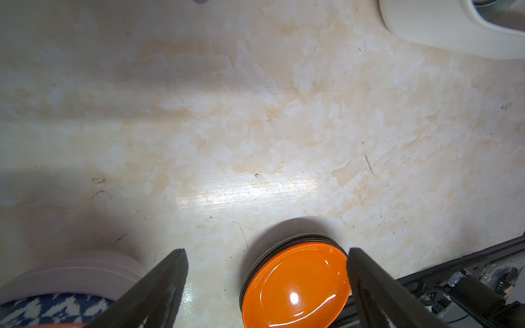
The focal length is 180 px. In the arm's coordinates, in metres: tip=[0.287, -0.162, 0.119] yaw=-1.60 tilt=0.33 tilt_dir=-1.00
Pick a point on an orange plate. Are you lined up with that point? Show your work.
Orange plate: at (298, 292)
Going straight down, the gripper lands at: (234, 179)
Offset right in the image ≈ 0.081 m
Offset up in the image ≈ -0.166 m
Image right, in the arm's axes = (cos(yaw), sin(yaw)) = (cos(-1.60), sin(-1.60)) = (-0.029, -1.000)
Image up, in the arm's axes = (-sin(yaw), cos(yaw)) = (1.000, -0.029)
Move = offset right * image right + offset up * image up = 0.081 * (-0.029, -1.000) + (-0.166) * (1.000, -0.029) = (-0.168, -0.076) m
New position = tip + move = (0.287, -0.162) + (-0.168, -0.076) = (0.119, -0.238) m
Length of the move = sqrt((-0.168)^2 + (-0.076)^2) = 0.184 m
Lined up (within 0.02 m)? 0.184 >= 0.02, so no
